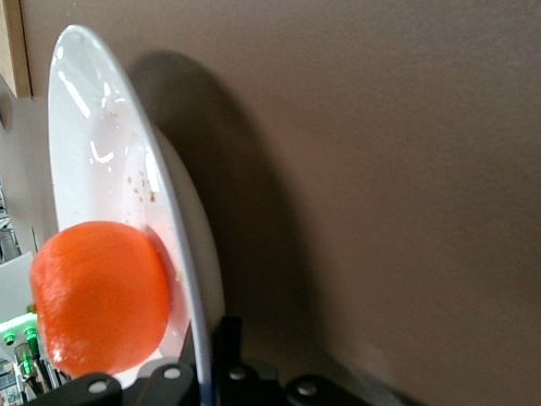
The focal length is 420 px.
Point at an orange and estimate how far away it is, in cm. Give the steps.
Position in the image: (98, 283)
Opposite edges: (86, 222), (117, 371)
Apparent span = √((117 − 86)² + (371 − 222)²) = 152 px
Real span ≈ 6.8 cm
Distance = focal length × real span ÷ apparent span = 420 × 6.8 ÷ 152 = 18.8 cm
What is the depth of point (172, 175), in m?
0.135
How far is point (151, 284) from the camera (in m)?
0.187
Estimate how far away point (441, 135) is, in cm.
8.3
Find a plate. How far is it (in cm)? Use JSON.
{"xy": [118, 171], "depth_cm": 22.8}
